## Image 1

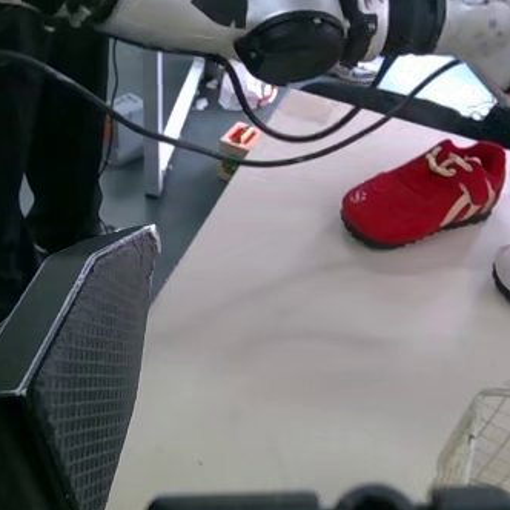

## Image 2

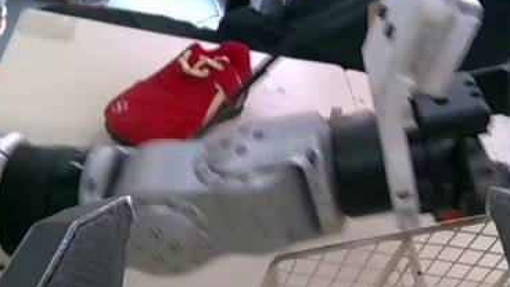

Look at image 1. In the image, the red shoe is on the right.
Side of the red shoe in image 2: left.
